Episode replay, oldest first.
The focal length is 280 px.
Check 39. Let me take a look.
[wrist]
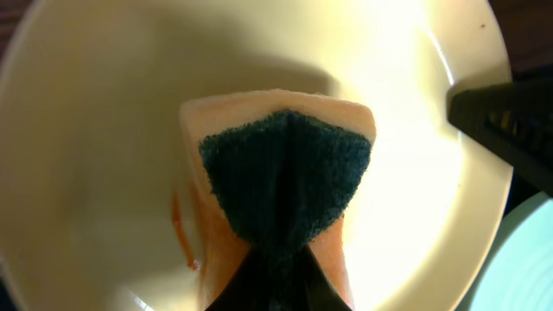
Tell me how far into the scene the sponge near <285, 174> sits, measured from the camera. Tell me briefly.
The depth is 0.079 m.
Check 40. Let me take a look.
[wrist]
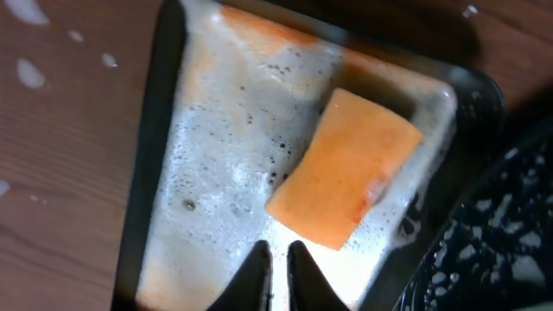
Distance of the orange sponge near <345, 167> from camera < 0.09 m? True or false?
False
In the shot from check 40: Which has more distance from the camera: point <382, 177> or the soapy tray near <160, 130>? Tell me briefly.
The farther one is the soapy tray near <160, 130>.
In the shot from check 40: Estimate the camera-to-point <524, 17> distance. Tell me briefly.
Close to 0.161 m.
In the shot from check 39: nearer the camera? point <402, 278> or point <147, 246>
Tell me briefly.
Looks like point <147, 246>.
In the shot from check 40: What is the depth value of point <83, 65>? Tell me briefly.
Its depth is about 0.196 m.
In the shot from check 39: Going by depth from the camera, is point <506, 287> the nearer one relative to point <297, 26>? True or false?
False
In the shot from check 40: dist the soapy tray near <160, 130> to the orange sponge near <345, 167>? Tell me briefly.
Straight line: 0.126 m.
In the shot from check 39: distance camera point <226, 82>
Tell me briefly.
Approximately 0.101 m.
